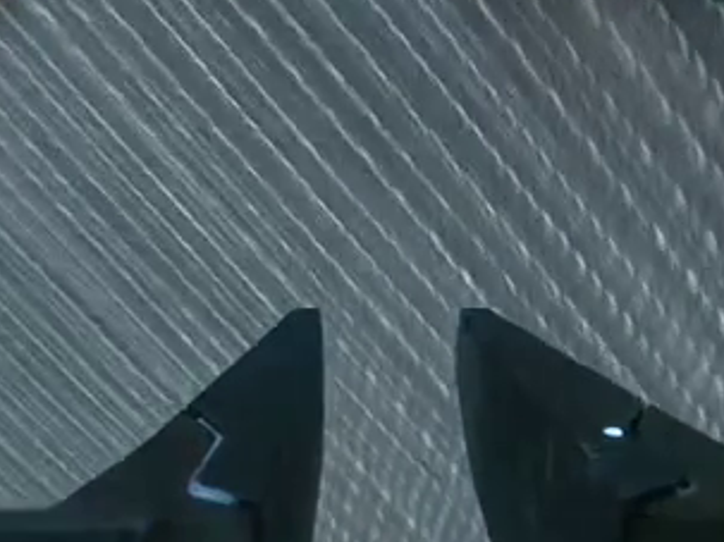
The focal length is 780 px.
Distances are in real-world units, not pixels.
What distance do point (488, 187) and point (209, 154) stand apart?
5.7 cm

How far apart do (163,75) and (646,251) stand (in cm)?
9.7

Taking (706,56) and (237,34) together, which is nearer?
(706,56)

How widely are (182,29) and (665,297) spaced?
0.337 feet

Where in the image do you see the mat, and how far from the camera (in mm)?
[383,392], 180 mm

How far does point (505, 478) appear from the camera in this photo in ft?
0.292

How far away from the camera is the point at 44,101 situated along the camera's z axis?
16.4 cm

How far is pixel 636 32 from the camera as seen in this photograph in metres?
0.120

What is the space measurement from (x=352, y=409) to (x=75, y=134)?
0.089 metres

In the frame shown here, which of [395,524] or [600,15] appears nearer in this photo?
[600,15]

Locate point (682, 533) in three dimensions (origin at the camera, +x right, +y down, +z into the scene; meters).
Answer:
(0.023, 0.018, 0.057)

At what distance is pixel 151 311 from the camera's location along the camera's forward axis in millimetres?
189

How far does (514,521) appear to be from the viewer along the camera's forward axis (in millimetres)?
87

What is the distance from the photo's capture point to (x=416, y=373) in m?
0.174

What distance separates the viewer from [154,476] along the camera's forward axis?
6.2cm

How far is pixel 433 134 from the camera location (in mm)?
141

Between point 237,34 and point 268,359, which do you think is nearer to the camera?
point 268,359

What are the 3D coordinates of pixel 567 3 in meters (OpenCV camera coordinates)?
(0.032, -0.042, 0.121)
